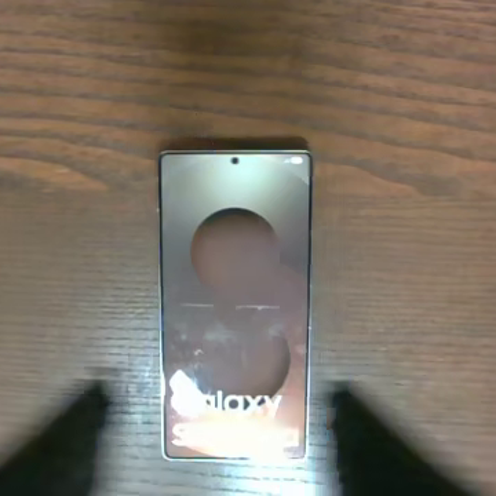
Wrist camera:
Could you tell me how far to the left or right the phone located at (234, 262) is from the fingers?
Right 8mm
How far is the phone located at (234, 262) in front of your fingers, counting only the gripper's forward direction?
131mm
